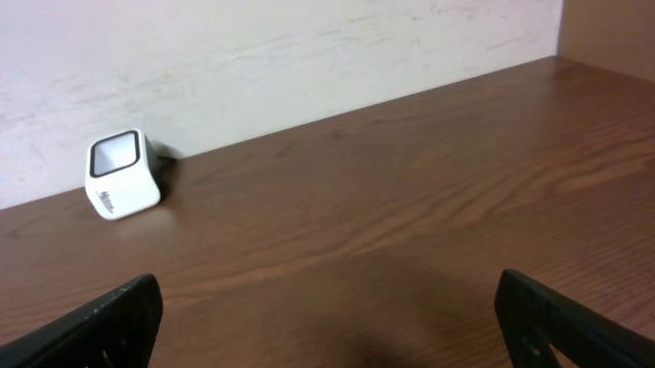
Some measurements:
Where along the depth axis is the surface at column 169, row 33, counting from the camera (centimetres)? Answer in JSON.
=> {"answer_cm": 49.8}
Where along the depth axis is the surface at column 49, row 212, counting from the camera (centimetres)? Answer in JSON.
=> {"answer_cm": 54.7}
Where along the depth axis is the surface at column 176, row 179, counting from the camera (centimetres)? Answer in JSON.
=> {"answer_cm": 53.8}
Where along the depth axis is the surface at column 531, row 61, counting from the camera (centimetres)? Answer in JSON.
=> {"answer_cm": 60.7}
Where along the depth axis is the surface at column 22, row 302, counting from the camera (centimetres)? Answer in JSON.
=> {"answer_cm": 37.4}
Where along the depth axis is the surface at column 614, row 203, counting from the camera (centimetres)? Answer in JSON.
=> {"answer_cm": 29.7}
